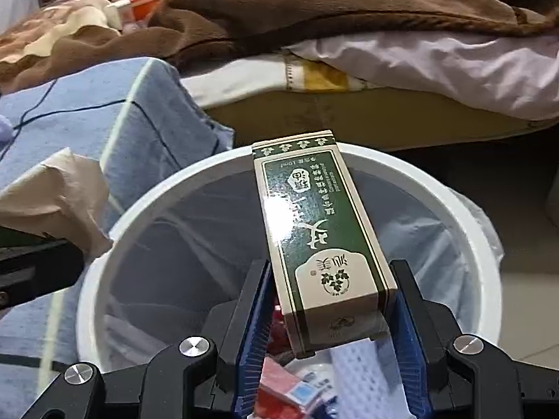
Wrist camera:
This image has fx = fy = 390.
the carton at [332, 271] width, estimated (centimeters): 2.9
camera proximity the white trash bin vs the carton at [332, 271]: carton
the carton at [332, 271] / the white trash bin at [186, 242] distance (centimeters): 21.2
